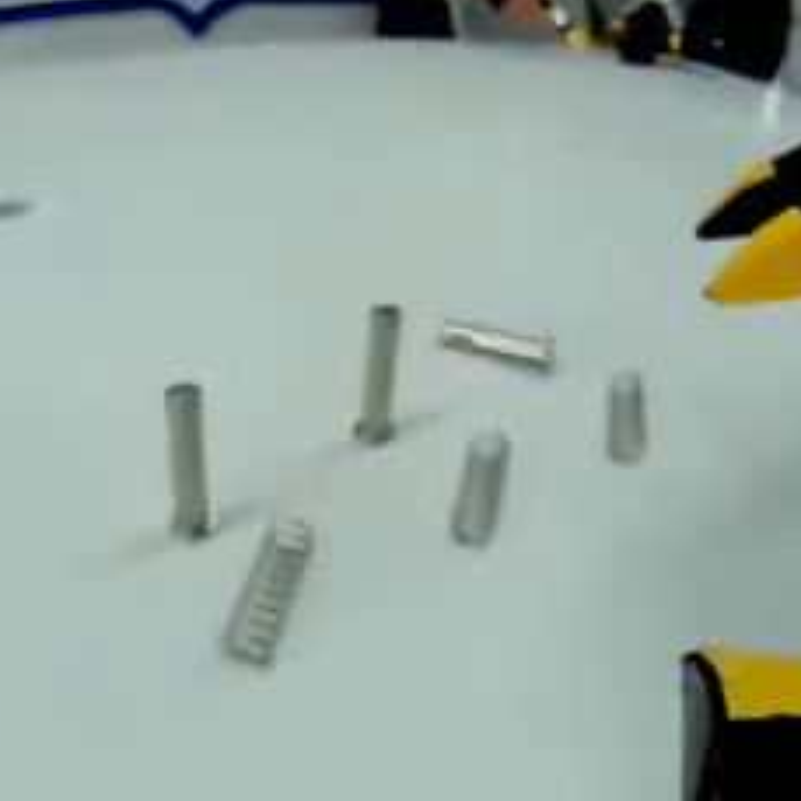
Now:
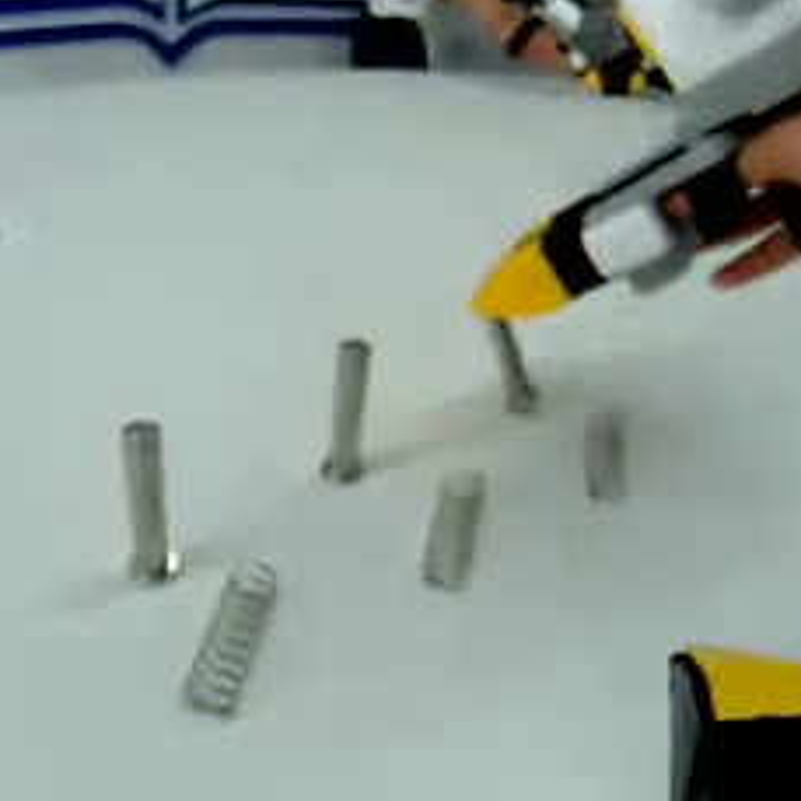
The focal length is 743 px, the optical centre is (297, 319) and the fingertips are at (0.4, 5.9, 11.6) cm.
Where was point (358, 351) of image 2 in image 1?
[389, 316]
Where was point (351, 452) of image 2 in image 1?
[382, 414]
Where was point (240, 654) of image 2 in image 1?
[277, 607]
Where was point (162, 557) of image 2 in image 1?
[202, 515]
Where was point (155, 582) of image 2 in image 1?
[195, 538]
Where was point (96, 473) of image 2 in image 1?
[139, 435]
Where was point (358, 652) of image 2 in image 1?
[387, 608]
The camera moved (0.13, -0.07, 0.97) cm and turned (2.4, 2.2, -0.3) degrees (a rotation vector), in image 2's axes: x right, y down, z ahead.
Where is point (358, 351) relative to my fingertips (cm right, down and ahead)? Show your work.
Match in image 1: (389, 316)
Lens distortion: small
Corrected for the turn = (389, 316) rotated by (-2.4, -2.2, 0.3) degrees = (360, 347)
Disparity in y = 347 - 351 = -4 px, too small to triangulate
Estimated depth ≈ 26.0 cm
Right of the camera = (x - centre x) · depth / focal length = (358 - 297) · 26.0 / 743 = 2.1 cm
Down from the camera = (y - centre y) · depth / focal length = (351 - 319) · 26.0 / 743 = 1.1 cm
Offset = (right, down, depth) - fingertips = (2.1, 1.1, 26.0) - (0.4, 5.9, 11.6) = (1.7, -4.8, 14.4) cm
Between the fingers? no
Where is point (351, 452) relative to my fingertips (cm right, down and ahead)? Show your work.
Match in image 1: (382, 414)
Lens distortion: small
Corrected for the turn = (382, 414) rotated by (-2.4, -2.2, 0.3) degrees = (353, 446)
Disparity in y = 446 - 452 = -6 px, too small to triangulate
Estimated depth ≈ 27.9 cm
Right of the camera = (x - centre x) · depth / focal length = (351 - 297) · 27.9 / 743 = 2.0 cm
Down from the camera = (y - centre y) · depth / focal length = (452 - 319) · 27.9 / 743 = 5.0 cm
Offset = (right, down, depth) - fingertips = (2.0, 5.0, 27.9) - (0.4, 5.9, 11.6) = (1.6, -0.9, 16.3) cm
Between the fingers? no
